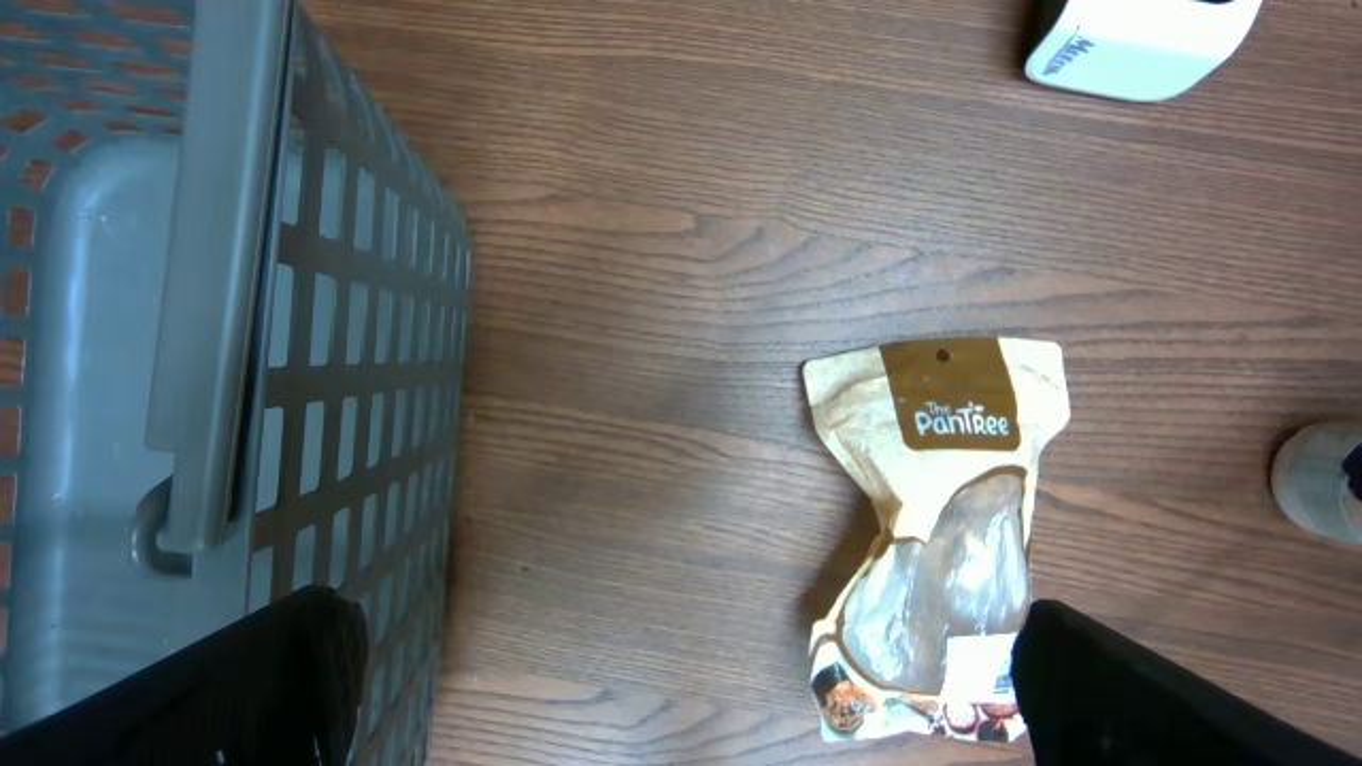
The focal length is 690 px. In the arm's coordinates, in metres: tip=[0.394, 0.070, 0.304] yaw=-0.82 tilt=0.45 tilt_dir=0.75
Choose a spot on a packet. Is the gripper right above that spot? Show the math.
Packet: at (939, 411)
Spot straight below the gripper: (682, 438)
Offset right in the image ≈ 0.139 m
Offset up in the image ≈ 0.019 m
Image right, in the arm's axes = (cos(yaw), sin(yaw)) = (cos(-0.82), sin(-0.82)) = (0.682, -0.731)
Image up, in the arm's axes = (-sin(yaw), cos(yaw)) = (0.731, 0.682)
Move = offset right × image right + offset up × image up = 0.139 × (0.682, -0.731) + 0.019 × (0.731, 0.682) = (0.109, -0.089) m
New position = tip + move = (0.394, 0.070) + (0.109, -0.089) = (0.503, -0.019) m
Distance to move = √(0.109² + (-0.089)²) = 0.141 m
Lined up (within 0.02 m)? 0.141 ≥ 0.02, so no
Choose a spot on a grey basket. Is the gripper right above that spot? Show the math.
Grey basket: at (235, 235)
Spot straight below the gripper: (682, 438)
Offset right in the image ≈ -0.095 m
Offset up in the image ≈ 0.064 m
Image right, in the arm's axes = (cos(yaw), sin(yaw)) = (cos(-0.82), sin(-0.82)) = (0.682, -0.731)
Image up, in the arm's axes = (-sin(yaw), cos(yaw)) = (0.731, 0.682)
Move = offset right × image right + offset up × image up = -0.095 × (0.682, -0.731) + 0.064 × (0.731, 0.682) = (-0.018, 0.113) m
New position = tip + move = (0.394, 0.070) + (-0.018, 0.113) = (0.376, 0.183) m
Distance to move = √((-0.018)² + 0.113²) = 0.114 m
Lined up (within 0.02 m)? 0.114 ≥ 0.02, so no
